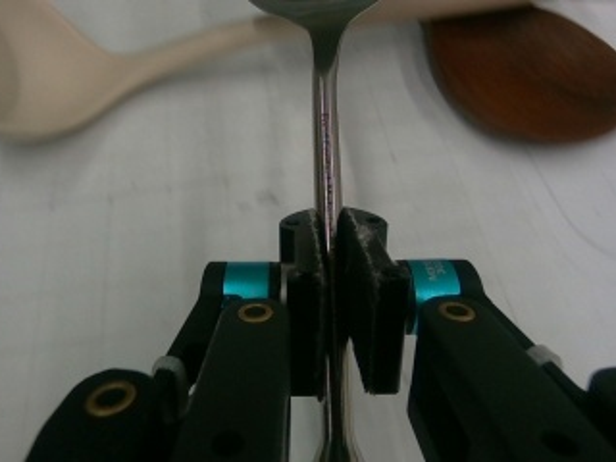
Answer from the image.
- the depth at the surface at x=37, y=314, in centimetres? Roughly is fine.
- The depth is 15 cm.
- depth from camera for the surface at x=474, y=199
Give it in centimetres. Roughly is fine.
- Roughly 17 cm from the viewpoint.
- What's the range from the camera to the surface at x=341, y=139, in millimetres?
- 182 mm, roughly.
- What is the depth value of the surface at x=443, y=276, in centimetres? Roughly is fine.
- Around 8 cm.
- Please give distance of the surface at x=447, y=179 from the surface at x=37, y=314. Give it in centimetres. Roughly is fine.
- Around 16 cm, point to point.
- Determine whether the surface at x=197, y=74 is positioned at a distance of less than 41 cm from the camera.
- yes
